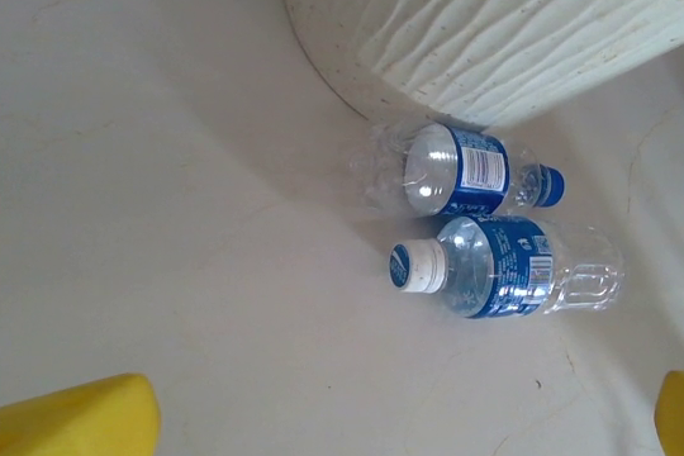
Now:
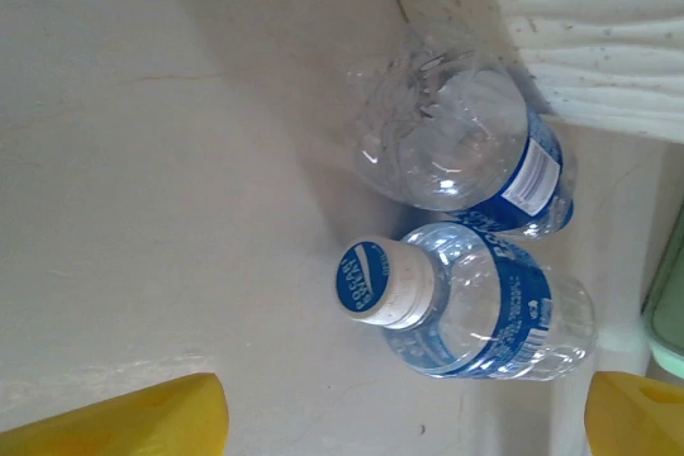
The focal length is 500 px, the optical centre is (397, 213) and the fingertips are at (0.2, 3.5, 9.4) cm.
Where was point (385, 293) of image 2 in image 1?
[410, 266]
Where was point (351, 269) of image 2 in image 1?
[394, 264]
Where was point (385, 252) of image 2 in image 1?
[404, 245]
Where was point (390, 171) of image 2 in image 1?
[390, 201]
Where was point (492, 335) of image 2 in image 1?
[494, 269]
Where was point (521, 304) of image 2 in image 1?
[509, 243]
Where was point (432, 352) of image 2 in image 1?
[470, 297]
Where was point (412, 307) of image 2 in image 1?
[433, 270]
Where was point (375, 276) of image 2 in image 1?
[403, 260]
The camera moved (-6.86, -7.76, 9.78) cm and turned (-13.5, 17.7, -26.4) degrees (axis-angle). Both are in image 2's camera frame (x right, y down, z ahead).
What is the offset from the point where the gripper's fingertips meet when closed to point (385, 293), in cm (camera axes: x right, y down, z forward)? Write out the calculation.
Match in image 1: (410, 266)
Lens distortion: small
Corrected for the turn = (410, 266) rotated by (13.5, -17.7, 26.4) degrees = (258, 114)
Shift in y = 114 − 293 = -179 px
Pixels from centre = 114 − 213 = -99 px
Depth = (focal length × move down − pixels from centre × move ahead) ÷ shift = (500 × (-7.76) − (-99) × 9.78) ÷ (-179) = (-3880 − (-968.22)) ÷ (-179) = -2911.78 ÷ (-179) = 16.3 cm
Right of the camera = (x − centre x) × depth ÷ focal length = (385 − 397) × 16.3 ÷ 500 = -0.4 cm
Down from the camera = (y − centre y) × depth ÷ focal length = (293 − 213) × 16.3 ÷ 500 = 2.6 cm
Offset = (right, down, depth) − fingertips = (-0.4, 2.6, 16.3) − (0.2, 3.5, 9.4) = (-0.6, -0.9, 6.9) cm
Would closing now pinch that exact spot? no
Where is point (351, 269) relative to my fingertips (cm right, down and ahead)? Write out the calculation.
Match in image 1: (394, 264)
Lens distortion: small
Corrected for the turn = (394, 264) rotated by (13.5, -17.7, 26.4) degrees = (242, 104)
Shift in y = 104 − 269 = -165 px
Pixels from centre = 104 − 213 = -109 px
Depth = (focal length × move down − pixels from centre × move ahead) ÷ shift = (500 × (-7.76) − (-109) × 9.78) ÷ (-165) = (-3880 − (-1066.02)) ÷ (-165) = -2813.98 ÷ (-165) = 17.1 cm
Right of the camera = (x − centre x) × depth ÷ focal length = (351 − 397) × 17.1 ÷ 500 = -1.6 cm
Down from the camera = (y − centre y) × depth ÷ focal length = (269 − 213) × 17.1 ÷ 500 = 1.9 cm
Offset = (right, down, depth) − fingertips = (-1.6, 1.9, 17.1) − (0.2, 3.5, 9.4) = (-1.8, -1.6, 7.7) cm
Would closing now pinch that exact spot? no
